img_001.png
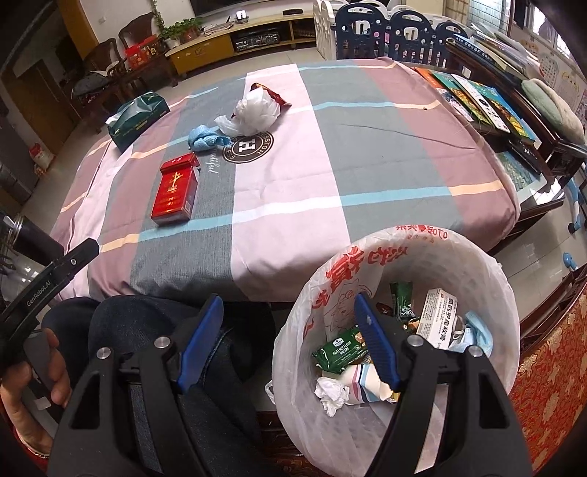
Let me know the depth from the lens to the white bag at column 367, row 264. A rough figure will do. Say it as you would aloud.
Twenty-three centimetres
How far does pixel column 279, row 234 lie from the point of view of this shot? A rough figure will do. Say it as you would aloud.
Twenty-five centimetres
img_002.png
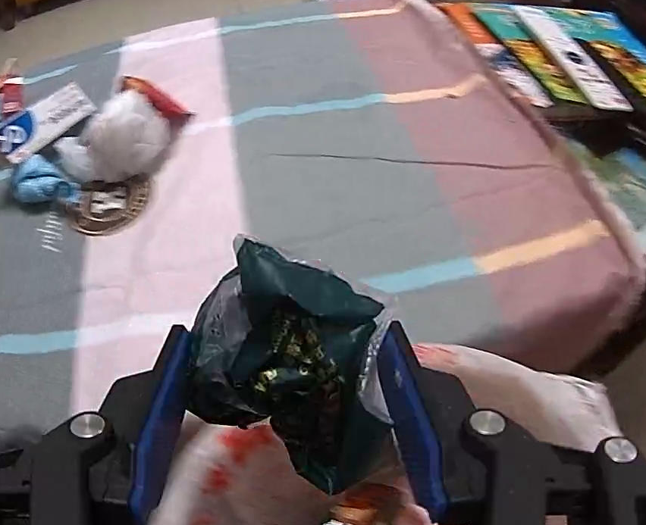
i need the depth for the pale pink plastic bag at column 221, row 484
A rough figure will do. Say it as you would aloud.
Twenty-four centimetres
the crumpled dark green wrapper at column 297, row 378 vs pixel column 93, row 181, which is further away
Pixel column 93, row 181
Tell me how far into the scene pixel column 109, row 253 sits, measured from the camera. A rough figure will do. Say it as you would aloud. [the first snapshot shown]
Twenty-eight centimetres
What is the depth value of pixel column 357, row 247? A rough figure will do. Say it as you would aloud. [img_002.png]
Thirty-four centimetres
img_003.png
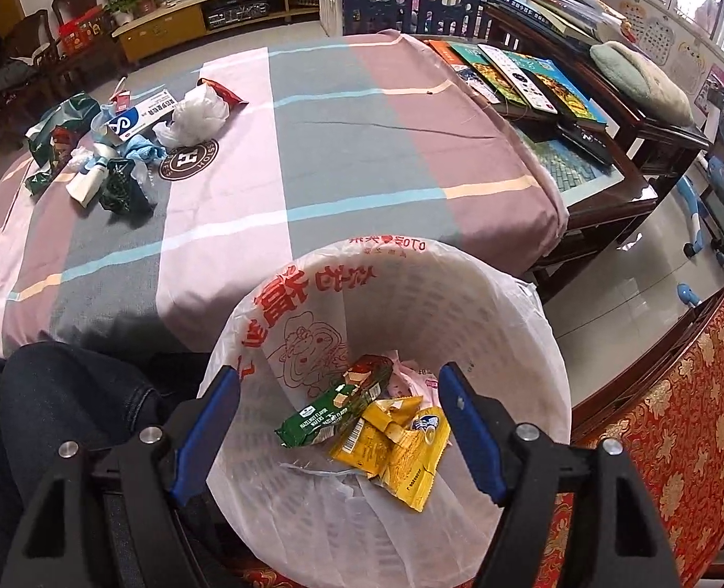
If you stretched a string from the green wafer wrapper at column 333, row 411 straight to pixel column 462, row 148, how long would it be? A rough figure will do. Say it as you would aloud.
Thirty-two centimetres
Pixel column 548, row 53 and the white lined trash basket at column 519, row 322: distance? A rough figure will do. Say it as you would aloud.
Sixty-six centimetres
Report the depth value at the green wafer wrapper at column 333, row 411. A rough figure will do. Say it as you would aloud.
Thirty centimetres
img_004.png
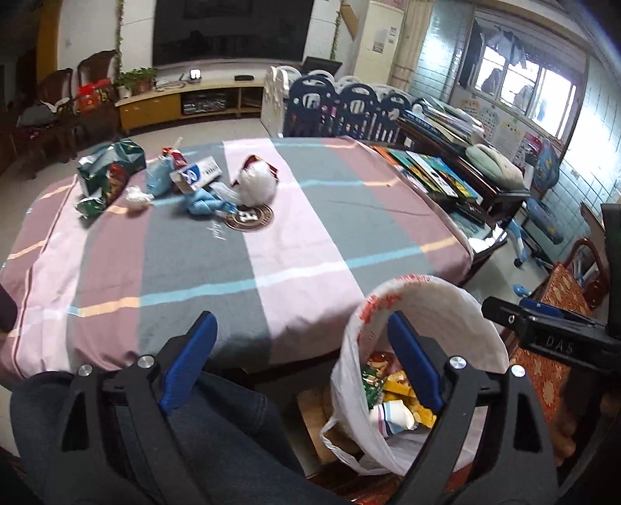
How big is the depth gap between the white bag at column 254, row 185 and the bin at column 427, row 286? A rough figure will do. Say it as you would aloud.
Five centimetres
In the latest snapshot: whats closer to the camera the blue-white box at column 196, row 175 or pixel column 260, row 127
The blue-white box at column 196, row 175
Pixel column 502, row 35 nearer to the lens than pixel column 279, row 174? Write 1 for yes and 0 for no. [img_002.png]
0
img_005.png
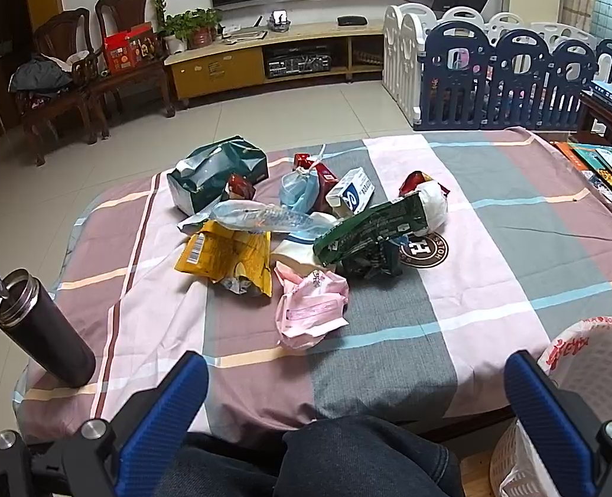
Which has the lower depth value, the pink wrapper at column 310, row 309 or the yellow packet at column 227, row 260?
The pink wrapper
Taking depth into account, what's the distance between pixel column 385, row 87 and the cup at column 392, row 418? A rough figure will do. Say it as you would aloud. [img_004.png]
Three hundred three centimetres
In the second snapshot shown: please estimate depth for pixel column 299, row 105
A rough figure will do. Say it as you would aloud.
Forty-four centimetres
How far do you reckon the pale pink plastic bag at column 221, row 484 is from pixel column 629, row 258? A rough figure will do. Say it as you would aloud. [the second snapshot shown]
Thirty-four centimetres
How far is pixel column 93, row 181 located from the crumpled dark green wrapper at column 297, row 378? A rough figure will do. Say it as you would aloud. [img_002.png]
Thirty-six centimetres
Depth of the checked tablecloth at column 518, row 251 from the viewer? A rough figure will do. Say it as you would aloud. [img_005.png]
Forty-six centimetres
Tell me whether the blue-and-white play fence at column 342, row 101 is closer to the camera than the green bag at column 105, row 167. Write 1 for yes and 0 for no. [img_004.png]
0
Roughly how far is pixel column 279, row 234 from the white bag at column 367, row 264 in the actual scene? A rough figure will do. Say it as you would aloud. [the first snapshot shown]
Ten centimetres
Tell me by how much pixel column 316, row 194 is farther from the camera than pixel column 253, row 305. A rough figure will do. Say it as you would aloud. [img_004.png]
Eighteen centimetres
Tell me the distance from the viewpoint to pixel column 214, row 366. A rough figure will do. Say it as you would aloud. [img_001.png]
Twenty-one centimetres
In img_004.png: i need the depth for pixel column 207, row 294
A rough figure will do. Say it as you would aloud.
Twenty-seven centimetres
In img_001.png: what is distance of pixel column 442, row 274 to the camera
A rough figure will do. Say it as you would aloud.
Twenty-five centimetres
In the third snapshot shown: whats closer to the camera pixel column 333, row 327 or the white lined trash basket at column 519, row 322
The white lined trash basket at column 519, row 322
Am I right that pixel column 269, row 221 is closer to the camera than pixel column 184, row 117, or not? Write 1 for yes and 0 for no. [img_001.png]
1
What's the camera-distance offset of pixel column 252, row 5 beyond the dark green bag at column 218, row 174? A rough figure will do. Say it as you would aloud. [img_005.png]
One hundred sixty-eight centimetres
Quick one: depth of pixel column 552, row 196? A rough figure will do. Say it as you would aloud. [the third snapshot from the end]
Thirty-one centimetres
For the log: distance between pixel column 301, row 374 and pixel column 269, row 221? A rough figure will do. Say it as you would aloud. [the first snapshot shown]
Seventeen centimetres
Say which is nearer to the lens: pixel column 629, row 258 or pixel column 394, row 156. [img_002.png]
Pixel column 629, row 258
